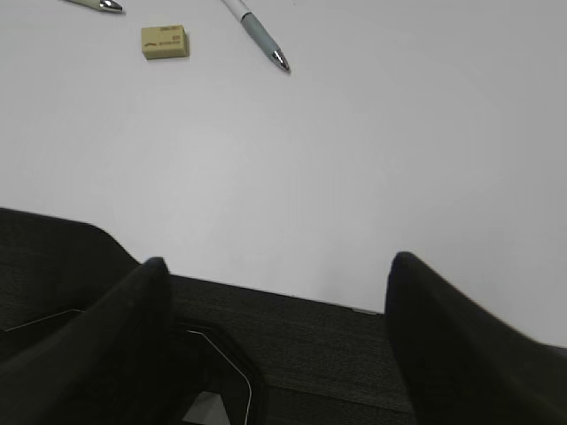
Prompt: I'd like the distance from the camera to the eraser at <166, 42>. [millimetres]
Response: 328 mm.

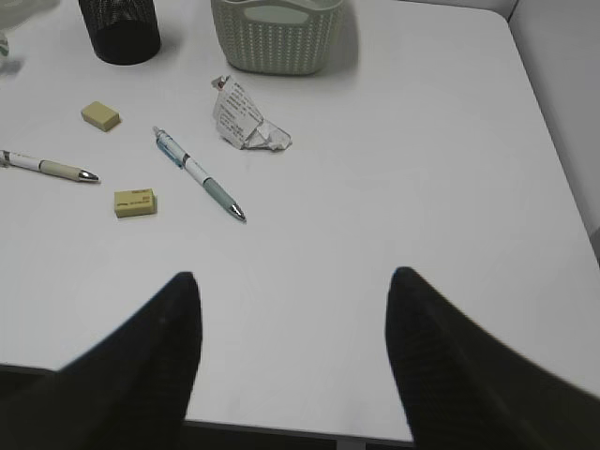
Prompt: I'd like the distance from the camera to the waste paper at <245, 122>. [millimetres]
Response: 451 mm.

